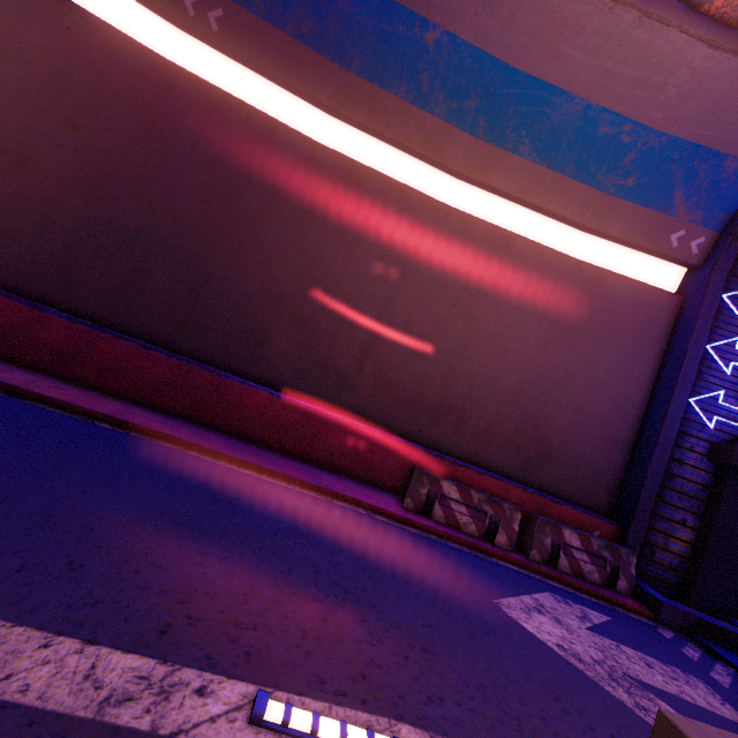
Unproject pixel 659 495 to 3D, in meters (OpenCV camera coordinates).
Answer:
(7.12, 3.10, 9.06)

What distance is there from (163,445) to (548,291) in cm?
992

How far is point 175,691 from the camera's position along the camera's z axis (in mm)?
2258

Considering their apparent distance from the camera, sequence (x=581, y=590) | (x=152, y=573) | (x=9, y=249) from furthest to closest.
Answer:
(x=9, y=249) → (x=581, y=590) → (x=152, y=573)

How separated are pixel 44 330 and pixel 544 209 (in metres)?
12.2

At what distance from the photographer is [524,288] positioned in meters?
10.1

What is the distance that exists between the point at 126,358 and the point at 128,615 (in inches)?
265

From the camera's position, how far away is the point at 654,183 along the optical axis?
9383 millimetres

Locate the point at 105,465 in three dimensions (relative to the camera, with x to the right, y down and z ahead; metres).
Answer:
(-3.50, 1.28, 4.90)

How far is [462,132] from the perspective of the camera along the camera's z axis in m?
9.46

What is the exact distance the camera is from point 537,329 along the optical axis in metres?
10.1

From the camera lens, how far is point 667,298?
10.0 metres

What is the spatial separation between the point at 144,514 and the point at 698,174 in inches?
524

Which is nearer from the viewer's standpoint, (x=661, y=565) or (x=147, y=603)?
(x=147, y=603)

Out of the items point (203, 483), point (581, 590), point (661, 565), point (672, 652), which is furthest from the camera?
point (661, 565)

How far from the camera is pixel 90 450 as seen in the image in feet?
17.0

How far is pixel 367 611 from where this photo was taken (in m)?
3.87

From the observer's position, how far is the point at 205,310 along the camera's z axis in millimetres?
8945

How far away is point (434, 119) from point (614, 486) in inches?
416

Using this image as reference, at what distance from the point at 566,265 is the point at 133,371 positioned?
440 inches

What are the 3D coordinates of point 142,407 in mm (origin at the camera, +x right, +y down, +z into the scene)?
(-4869, 830, 7930)

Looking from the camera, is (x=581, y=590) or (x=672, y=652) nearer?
(x=672, y=652)

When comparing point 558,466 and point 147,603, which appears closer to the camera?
point 147,603
